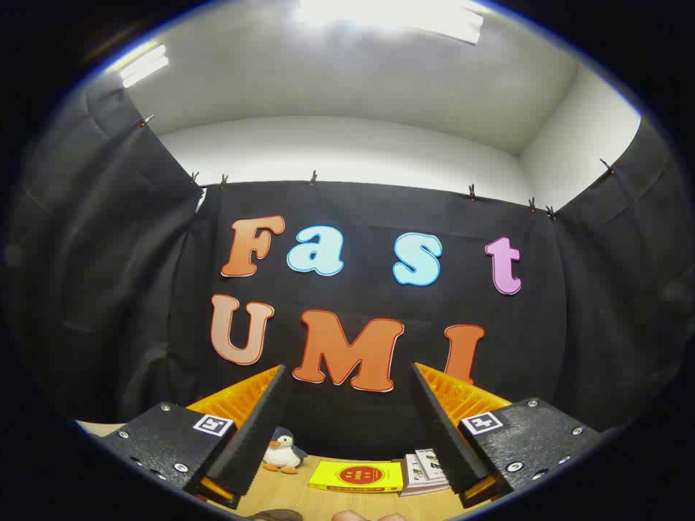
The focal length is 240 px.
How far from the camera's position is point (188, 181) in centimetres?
116.7

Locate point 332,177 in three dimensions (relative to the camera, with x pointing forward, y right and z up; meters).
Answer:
(1.247, -0.083, 0.528)

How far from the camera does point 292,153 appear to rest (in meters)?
1.92

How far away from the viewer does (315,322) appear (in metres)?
0.84

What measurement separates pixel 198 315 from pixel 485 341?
1.26 m

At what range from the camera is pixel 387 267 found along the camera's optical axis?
90.0 centimetres

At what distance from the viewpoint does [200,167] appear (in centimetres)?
185.8

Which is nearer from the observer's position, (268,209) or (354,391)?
(354,391)

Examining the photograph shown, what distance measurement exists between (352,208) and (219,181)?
3.499ft

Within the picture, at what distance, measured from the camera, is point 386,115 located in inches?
83.51

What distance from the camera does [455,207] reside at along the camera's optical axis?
39.21 inches

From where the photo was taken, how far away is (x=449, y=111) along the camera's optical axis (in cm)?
186.1

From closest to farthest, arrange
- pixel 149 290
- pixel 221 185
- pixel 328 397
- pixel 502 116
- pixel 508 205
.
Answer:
1. pixel 328 397
2. pixel 149 290
3. pixel 508 205
4. pixel 221 185
5. pixel 502 116

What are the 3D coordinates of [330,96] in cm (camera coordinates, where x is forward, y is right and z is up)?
(192.0, -18.7, 198.0)

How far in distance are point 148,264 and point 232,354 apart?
0.64 m

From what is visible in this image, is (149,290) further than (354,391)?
Yes

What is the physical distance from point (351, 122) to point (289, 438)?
2863 millimetres
